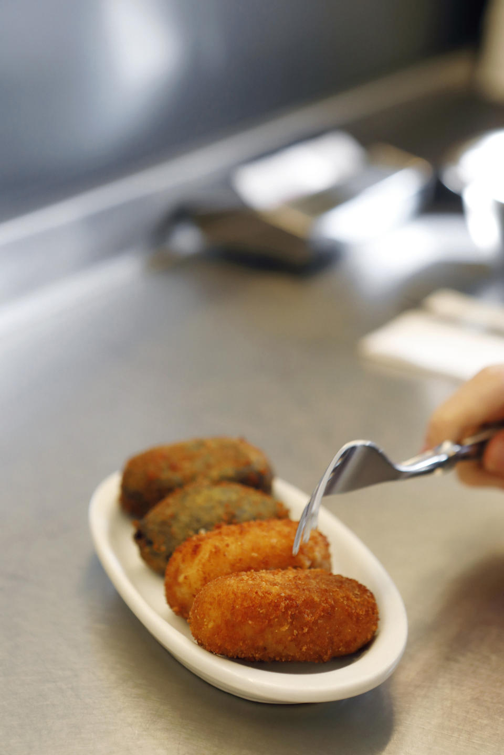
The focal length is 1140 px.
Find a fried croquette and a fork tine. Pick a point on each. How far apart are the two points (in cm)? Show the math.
Fried croquette: at (284, 615), depth ≈ 43.4 cm
Fork tine: at (301, 528), depth ≈ 46.0 cm
Gap across the image ≈ 3.1 cm
Depth gap = 46.0 − 43.4 = 2.6 cm
Straight-line distance = √(gap across the image² + depth gap²) = √(3.1² + 2.6²) = 4.0 cm
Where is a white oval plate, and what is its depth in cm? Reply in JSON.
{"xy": [245, 672], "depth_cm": 42.2}
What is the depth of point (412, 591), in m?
0.523
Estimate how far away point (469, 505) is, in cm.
58.8
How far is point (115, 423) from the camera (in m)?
0.656
